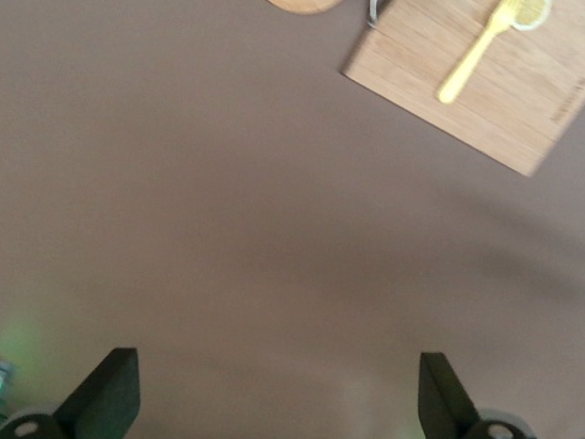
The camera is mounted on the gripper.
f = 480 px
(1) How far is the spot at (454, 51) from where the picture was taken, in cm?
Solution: Maybe 59.0 centimetres.
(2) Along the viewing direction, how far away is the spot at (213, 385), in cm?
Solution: Estimated at 81.0 centimetres.
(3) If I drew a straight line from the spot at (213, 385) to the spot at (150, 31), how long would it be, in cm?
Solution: Somewhere around 56.2 centimetres.
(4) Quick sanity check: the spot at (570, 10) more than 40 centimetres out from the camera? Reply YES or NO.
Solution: YES
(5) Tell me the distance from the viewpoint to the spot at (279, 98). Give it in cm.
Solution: That's 59.5 centimetres.
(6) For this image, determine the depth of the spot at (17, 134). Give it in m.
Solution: About 0.565 metres.
